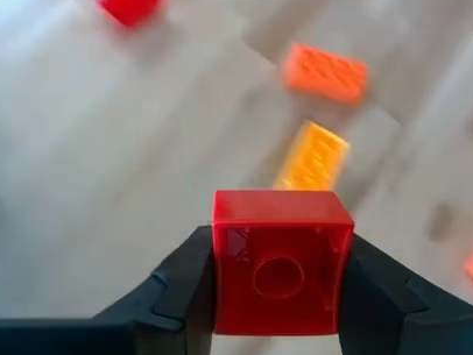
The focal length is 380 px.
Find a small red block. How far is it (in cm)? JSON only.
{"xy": [283, 231], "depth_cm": 8.6}
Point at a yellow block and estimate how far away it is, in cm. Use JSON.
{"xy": [311, 168], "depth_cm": 29.0}
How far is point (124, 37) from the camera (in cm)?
31.9
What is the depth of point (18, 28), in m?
0.31
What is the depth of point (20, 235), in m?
0.26
